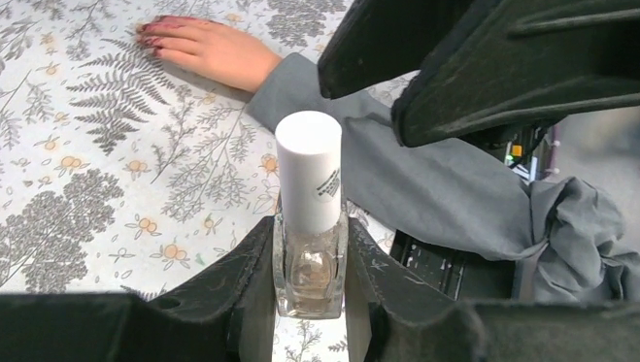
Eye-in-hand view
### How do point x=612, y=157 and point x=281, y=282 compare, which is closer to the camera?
Point x=281, y=282 is the nearer one.

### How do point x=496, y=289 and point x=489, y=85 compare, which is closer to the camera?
Point x=489, y=85 is the nearer one.

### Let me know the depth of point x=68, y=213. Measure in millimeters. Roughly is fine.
371 mm or so.

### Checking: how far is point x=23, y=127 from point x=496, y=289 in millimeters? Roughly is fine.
502 mm or so.

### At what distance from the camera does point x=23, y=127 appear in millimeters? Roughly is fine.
Estimated at 392 mm.

